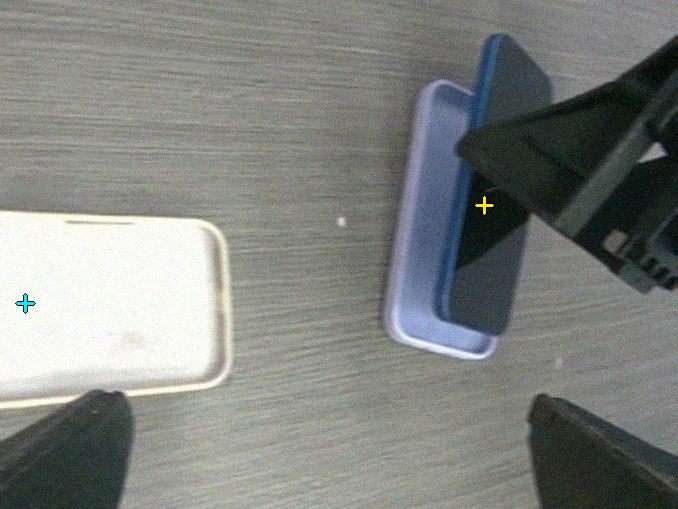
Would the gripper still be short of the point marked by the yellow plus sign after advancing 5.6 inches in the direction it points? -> Yep
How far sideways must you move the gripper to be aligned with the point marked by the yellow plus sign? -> Right 3.0 inches
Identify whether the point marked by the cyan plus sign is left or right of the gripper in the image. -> Left
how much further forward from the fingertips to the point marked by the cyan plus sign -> 4.1 inches
